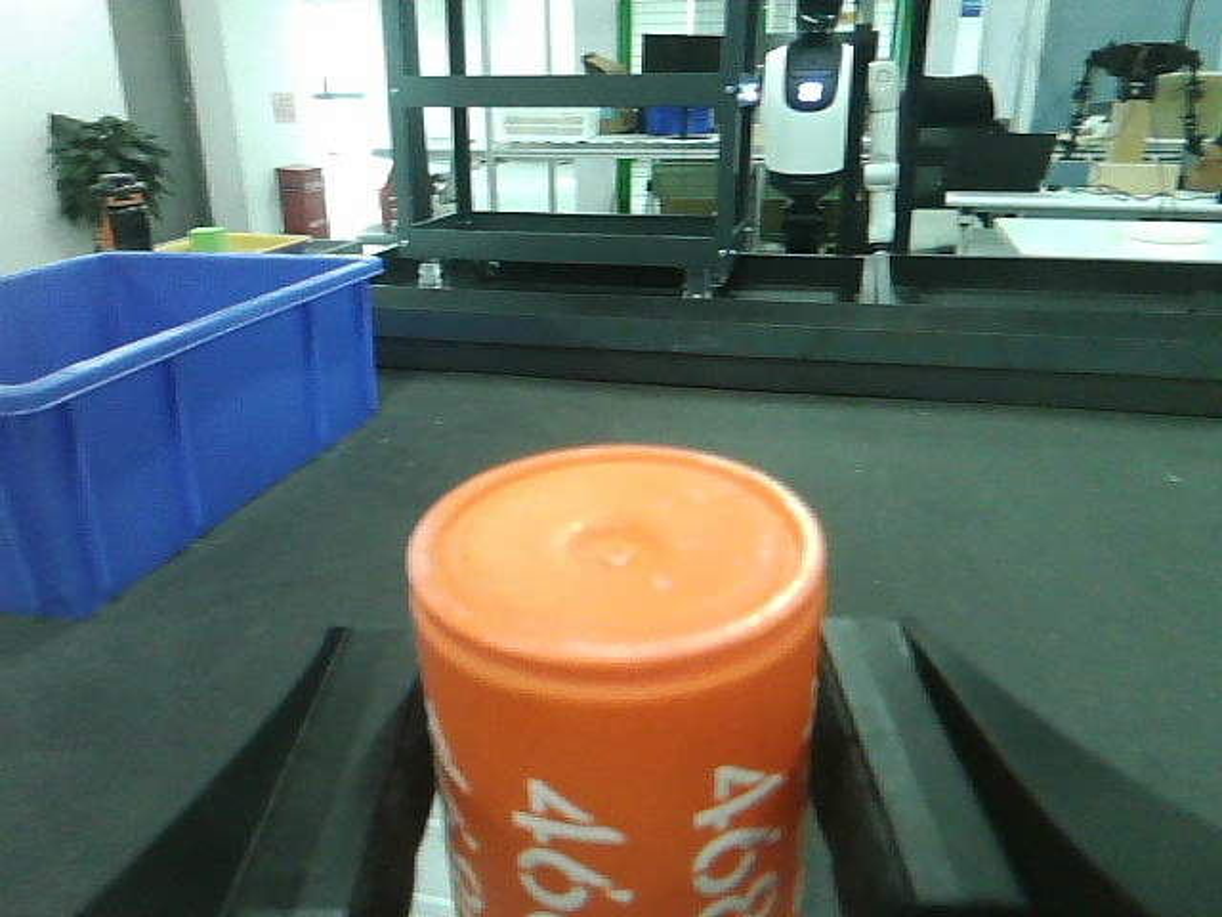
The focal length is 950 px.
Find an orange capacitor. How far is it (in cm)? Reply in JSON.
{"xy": [623, 669], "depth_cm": 8.3}
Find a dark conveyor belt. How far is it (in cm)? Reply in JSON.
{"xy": [995, 518], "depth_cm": 77.6}
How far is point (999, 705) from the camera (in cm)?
9.1
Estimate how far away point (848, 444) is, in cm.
93.2
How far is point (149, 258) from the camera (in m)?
0.97
